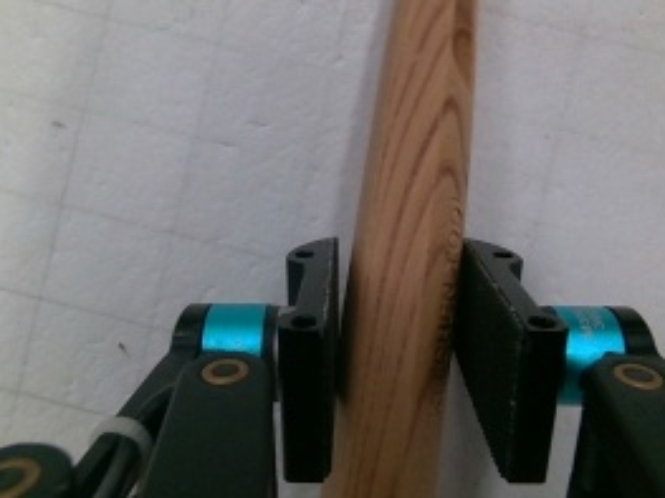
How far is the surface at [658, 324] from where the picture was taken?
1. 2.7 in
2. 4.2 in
2
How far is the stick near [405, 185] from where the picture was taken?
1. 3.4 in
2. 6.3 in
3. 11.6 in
1
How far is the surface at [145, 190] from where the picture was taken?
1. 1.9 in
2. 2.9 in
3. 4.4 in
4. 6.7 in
3
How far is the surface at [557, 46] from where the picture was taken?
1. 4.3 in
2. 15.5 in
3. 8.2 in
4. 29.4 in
1
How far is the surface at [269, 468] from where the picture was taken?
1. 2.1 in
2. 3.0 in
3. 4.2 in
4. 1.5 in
1
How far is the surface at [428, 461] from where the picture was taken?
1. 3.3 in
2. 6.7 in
1
